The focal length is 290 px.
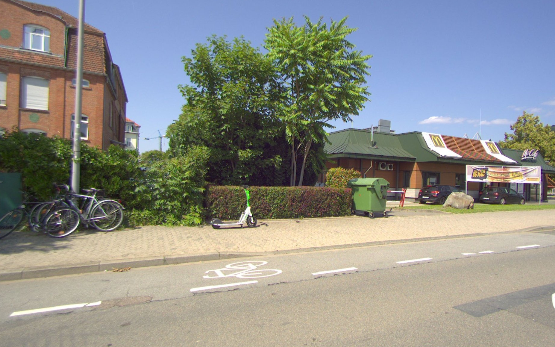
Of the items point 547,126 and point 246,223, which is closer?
point 246,223

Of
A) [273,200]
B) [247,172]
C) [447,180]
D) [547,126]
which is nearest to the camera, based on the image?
[273,200]

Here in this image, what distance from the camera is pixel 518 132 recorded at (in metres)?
47.7

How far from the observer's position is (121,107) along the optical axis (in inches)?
1736

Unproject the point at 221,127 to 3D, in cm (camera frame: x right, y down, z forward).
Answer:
(-189, -149, 1001)

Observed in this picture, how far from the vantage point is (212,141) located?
32.8ft

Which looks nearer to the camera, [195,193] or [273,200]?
[195,193]

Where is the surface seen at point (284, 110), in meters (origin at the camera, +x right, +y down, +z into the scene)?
(0.24, -2.18, 10.59)

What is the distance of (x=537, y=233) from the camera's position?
8.90 metres

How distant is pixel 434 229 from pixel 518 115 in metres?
53.0

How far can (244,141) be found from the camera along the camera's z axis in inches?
416

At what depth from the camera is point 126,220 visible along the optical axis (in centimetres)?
768

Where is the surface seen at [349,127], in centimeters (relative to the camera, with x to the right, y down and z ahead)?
(558, -346, 2287)

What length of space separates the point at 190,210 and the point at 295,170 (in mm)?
5504

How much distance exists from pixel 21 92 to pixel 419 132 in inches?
1229

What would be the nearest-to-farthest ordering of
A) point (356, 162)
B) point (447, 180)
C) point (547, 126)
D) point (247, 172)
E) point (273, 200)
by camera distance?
point (273, 200) < point (247, 172) < point (356, 162) < point (447, 180) < point (547, 126)

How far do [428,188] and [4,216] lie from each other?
22310mm

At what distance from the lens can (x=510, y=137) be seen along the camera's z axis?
48.4 metres

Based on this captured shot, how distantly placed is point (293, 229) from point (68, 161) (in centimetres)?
590

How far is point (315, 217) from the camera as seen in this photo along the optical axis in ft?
32.9

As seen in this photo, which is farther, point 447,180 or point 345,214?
point 447,180

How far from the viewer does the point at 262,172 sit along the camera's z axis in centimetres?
1156

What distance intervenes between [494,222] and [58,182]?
44.6 ft
